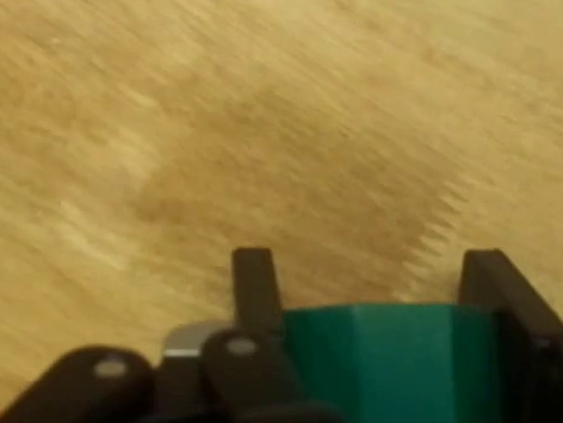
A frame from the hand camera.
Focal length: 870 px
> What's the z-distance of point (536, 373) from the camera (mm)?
Around 137 millimeters.
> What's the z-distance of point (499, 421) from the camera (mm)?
Around 148 millimeters.
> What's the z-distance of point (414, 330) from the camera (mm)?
Around 141 millimeters.
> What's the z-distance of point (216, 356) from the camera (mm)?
Around 123 millimeters.
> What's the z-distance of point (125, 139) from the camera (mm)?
Around 180 millimeters.
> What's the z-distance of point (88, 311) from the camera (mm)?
Around 172 millimeters.
